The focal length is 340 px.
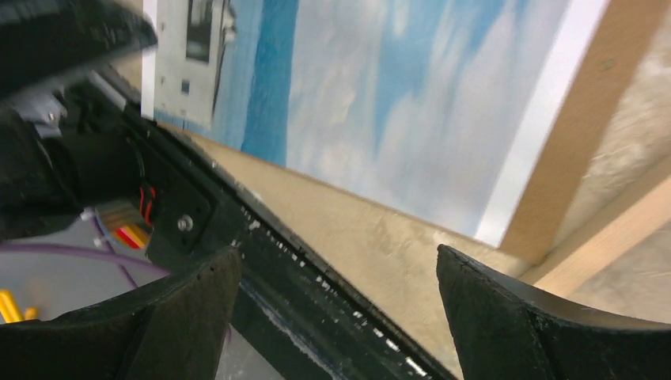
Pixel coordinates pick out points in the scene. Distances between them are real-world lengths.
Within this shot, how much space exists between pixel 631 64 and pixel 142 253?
0.416 metres

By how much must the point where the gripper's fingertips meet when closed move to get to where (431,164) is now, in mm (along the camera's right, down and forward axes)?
(56, -45, 60)

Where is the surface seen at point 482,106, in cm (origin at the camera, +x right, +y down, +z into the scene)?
(7.8, -4.9, 18.9)

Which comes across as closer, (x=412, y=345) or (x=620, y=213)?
(x=620, y=213)

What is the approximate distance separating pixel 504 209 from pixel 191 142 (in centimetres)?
24.3

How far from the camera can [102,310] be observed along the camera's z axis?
0.249 feet

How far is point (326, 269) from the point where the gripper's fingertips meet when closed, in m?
0.124

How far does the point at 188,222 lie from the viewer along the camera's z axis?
0.306 m

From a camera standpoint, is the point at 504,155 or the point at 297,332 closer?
the point at 504,155

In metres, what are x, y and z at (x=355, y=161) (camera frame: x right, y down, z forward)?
(0.009, -0.022, 0.227)

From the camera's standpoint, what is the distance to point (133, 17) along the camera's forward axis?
141 millimetres

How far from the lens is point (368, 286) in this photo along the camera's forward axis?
0.822ft

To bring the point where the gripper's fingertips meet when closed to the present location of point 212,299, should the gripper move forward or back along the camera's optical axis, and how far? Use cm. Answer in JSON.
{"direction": "back", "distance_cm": 3.4}

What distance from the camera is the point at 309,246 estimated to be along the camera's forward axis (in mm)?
263

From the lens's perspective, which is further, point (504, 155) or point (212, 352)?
point (504, 155)

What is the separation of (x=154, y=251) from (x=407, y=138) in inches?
11.00

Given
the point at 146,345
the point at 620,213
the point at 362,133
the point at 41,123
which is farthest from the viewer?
the point at 41,123

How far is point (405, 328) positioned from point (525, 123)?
0.517 feet

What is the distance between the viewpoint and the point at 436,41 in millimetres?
190

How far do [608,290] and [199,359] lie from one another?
209 mm

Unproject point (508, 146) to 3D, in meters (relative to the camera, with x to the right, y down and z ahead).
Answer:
(0.092, -0.027, 0.190)

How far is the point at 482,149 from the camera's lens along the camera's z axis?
195 mm

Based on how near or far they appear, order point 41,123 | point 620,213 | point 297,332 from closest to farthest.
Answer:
point 620,213
point 297,332
point 41,123

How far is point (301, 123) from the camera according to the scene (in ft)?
0.774

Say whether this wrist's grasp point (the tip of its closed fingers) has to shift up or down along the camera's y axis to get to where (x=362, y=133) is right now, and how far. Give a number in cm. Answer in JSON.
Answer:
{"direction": "up", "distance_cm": 6.5}

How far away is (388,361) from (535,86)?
21.4 cm

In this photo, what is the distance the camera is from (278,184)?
0.259 metres
